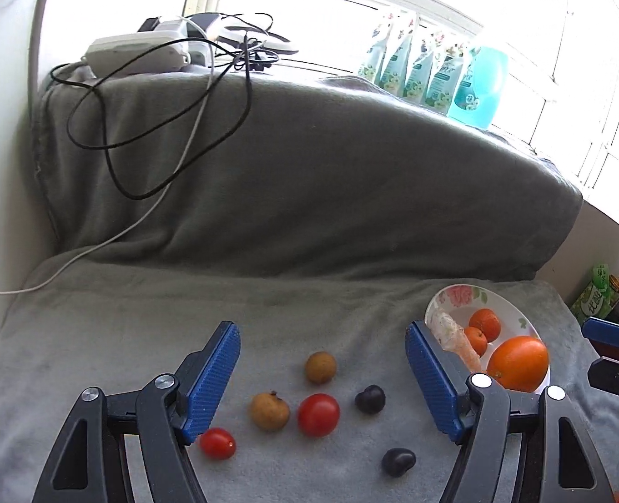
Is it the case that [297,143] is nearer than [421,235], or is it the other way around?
[297,143]

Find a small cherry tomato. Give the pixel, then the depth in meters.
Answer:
(217, 443), 0.148 meters

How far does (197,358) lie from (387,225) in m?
0.272

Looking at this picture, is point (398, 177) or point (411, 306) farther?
point (411, 306)

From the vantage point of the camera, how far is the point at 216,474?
14.0cm

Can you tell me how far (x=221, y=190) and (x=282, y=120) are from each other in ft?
0.299

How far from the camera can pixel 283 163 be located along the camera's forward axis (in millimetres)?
255

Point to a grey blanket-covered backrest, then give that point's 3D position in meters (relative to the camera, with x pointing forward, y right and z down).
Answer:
(306, 177), at (0.268, -0.003, -0.073)

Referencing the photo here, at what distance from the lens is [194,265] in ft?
1.010

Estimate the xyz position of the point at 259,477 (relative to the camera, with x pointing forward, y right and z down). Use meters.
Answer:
(0.145, -0.037, 0.157)

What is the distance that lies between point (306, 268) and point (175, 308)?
0.522ft

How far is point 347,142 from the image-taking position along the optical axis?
249 millimetres

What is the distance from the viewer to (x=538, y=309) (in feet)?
1.093

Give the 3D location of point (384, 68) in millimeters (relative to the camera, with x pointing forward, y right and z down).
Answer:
(540, 170, -432)

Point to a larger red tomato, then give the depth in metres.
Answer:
(318, 414), 0.172 metres

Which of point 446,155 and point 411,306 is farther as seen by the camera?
point 411,306

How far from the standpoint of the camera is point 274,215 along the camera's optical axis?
0.290 meters

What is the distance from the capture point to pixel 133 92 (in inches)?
7.48

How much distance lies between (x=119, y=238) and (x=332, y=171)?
0.829ft

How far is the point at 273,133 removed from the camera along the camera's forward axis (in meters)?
0.237
